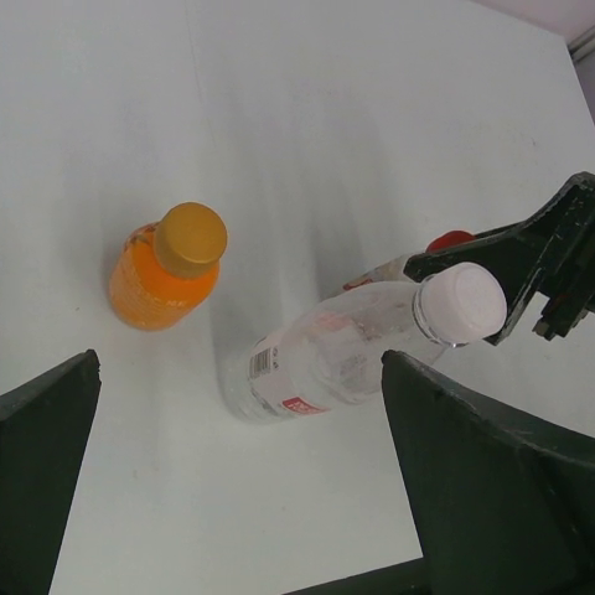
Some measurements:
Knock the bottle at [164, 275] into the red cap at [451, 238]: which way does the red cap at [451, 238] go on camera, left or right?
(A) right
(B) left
A

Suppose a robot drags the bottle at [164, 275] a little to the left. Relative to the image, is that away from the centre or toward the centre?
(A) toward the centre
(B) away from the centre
B

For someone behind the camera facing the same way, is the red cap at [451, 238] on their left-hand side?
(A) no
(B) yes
A

